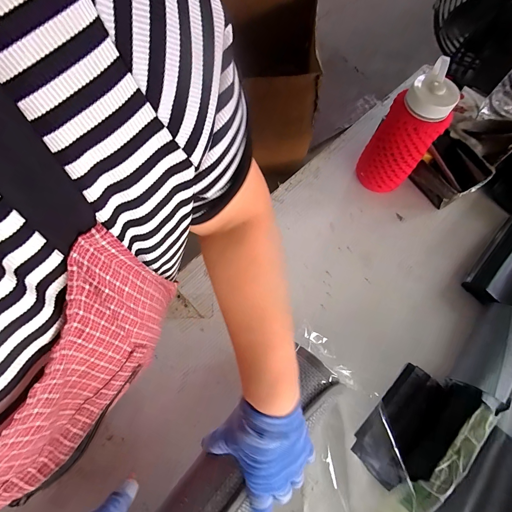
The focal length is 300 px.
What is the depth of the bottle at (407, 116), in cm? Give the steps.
Opposite edges: (449, 59), (356, 175)
True span: about 26.5 cm
Span in the image = sqrt((449 - 356)^2 + (175 - 59)^2) = 149 px
Distance from the camera = focal length * true span / span in the image = 300 * 26.5 / 149 = 53.4 cm
